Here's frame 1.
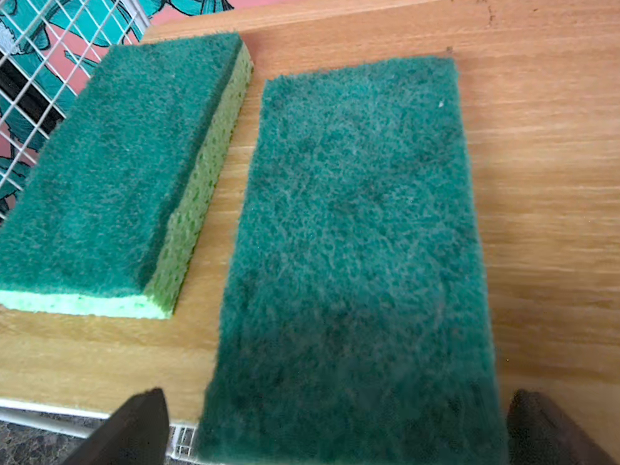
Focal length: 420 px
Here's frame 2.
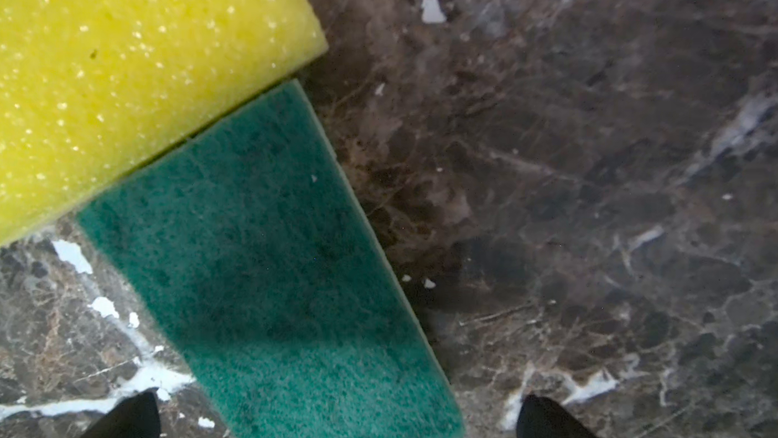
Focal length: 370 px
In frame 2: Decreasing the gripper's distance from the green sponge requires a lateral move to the left.
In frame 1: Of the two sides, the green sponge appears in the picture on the left.
